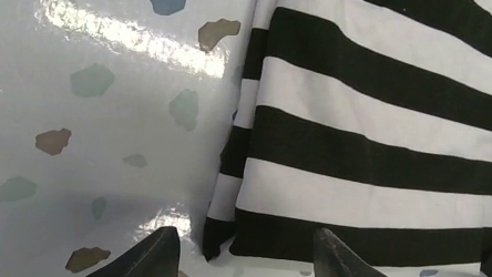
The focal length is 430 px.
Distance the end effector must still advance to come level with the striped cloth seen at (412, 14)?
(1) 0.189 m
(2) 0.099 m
2
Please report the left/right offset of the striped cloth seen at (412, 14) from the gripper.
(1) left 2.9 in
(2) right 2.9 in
2
